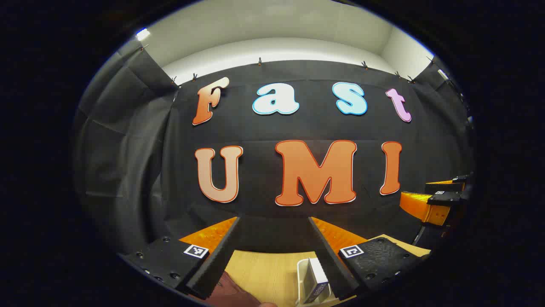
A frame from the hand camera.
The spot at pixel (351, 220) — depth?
48.0cm

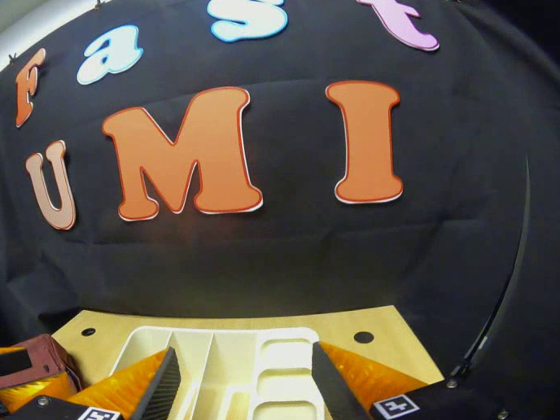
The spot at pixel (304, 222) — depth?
56.4cm

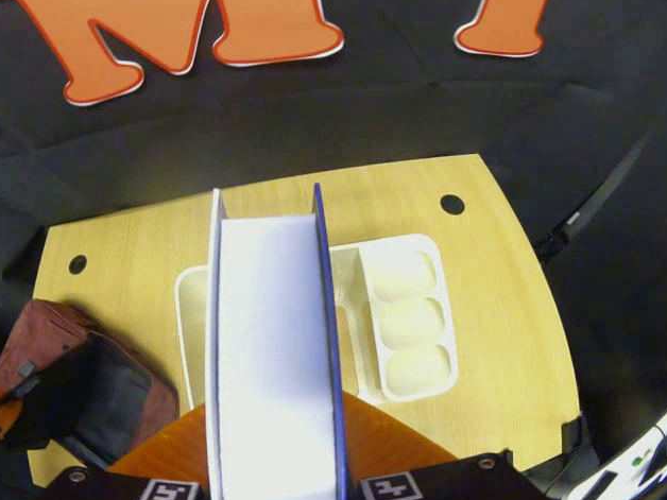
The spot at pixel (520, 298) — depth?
57.8cm

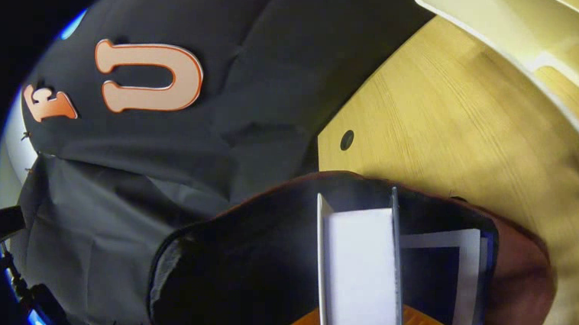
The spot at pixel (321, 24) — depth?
40.5cm

